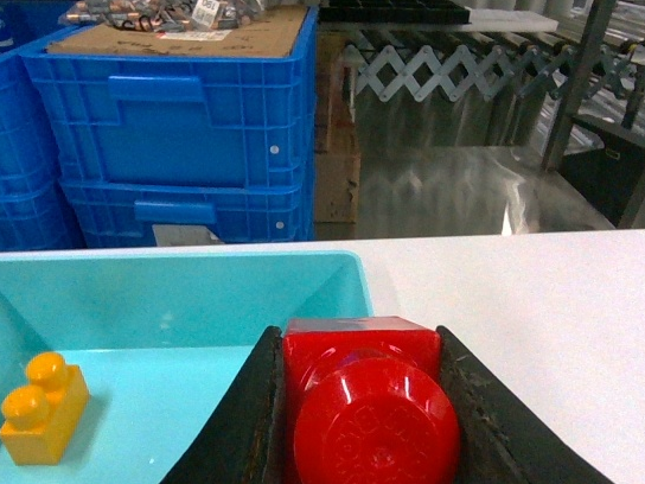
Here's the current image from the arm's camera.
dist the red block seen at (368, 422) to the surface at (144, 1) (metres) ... 0.77
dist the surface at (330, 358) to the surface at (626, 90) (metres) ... 1.81
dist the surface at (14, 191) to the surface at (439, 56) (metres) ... 1.24
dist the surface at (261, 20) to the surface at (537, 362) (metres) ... 0.63
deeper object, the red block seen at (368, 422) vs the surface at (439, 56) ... surface at (439, 56)
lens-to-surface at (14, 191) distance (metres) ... 0.57
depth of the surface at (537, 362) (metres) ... 0.44
